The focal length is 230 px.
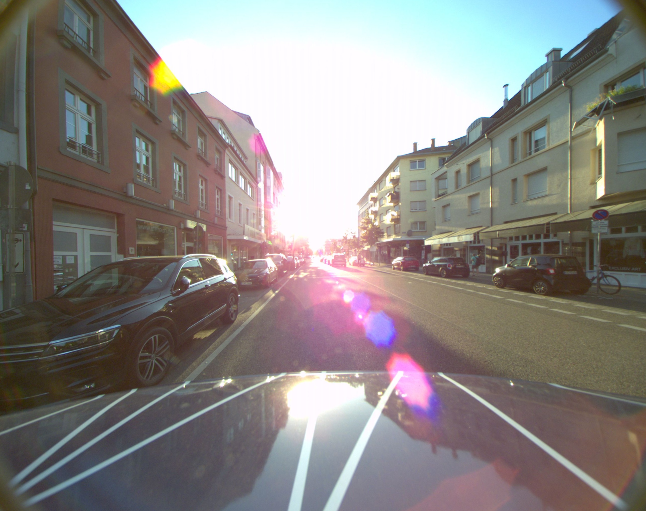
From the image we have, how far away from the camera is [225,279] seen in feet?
18.4

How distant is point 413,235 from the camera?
112 feet

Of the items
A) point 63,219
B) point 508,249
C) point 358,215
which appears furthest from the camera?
point 358,215

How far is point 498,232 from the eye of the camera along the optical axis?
14.8 meters

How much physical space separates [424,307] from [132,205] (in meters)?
10.6

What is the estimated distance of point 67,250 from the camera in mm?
6403

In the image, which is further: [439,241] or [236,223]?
[439,241]

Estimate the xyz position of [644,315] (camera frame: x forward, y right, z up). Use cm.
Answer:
(630, 889, -158)

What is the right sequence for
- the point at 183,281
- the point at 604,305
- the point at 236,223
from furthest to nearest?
the point at 236,223, the point at 604,305, the point at 183,281

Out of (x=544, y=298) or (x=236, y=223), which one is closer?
(x=544, y=298)

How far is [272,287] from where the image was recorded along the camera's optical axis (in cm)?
1248

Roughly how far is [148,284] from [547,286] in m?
12.3

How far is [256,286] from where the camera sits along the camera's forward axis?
10.6 metres

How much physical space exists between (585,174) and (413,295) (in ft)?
36.5

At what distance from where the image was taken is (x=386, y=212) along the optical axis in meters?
41.4

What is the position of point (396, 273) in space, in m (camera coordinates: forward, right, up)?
(20.29, 6.44, -1.34)

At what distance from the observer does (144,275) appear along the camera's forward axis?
3575 millimetres

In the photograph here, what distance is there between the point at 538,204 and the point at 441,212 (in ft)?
34.2

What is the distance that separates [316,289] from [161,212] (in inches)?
297

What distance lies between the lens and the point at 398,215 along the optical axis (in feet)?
114

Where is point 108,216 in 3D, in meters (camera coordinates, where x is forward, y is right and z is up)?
(7.44, -7.09, 1.36)

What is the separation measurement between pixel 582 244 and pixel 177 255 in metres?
20.0

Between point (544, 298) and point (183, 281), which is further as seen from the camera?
point (544, 298)
